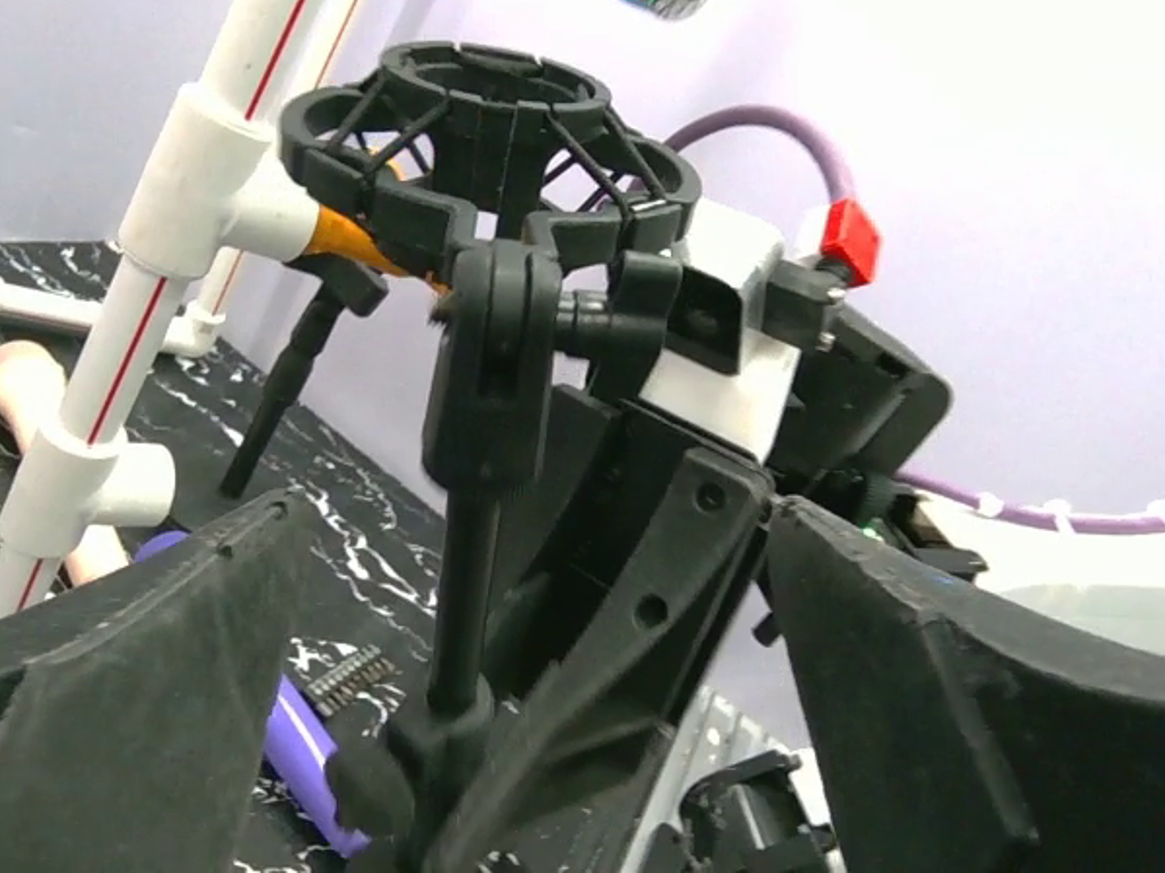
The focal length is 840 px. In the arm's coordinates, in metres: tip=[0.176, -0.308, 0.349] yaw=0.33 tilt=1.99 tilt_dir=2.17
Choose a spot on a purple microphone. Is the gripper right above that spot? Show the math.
Purple microphone: at (298, 737)
Going straight down, the gripper lands at: (535, 514)
Gap right in the image ≈ 0.020 m (measured in the arm's xy plane; from this camera angle, the point appears left of the landing spot)
Gap up in the image ≈ 0.229 m (measured in the arm's xy plane; from this camera angle, the point appears below the landing spot)
Image right, in the arm's axes = (cos(yaw), sin(yaw)) = (cos(0.33), sin(0.33)) = (0.946, 0.324)
Image up, in the arm's axes = (-sin(yaw), cos(yaw)) = (-0.324, 0.946)
Move = gap right * image right + gap up * image up = 0.020 * (0.946, 0.324) + 0.229 * (-0.324, 0.946) = (-0.055, 0.223) m
New position = tip + move = (0.176, -0.308) + (-0.055, 0.223) = (0.121, -0.085) m
Distance to move = sqrt((-0.055)^2 + 0.223^2) = 0.230 m
Lined up (within 0.02 m)? 0.230 >= 0.02, so no
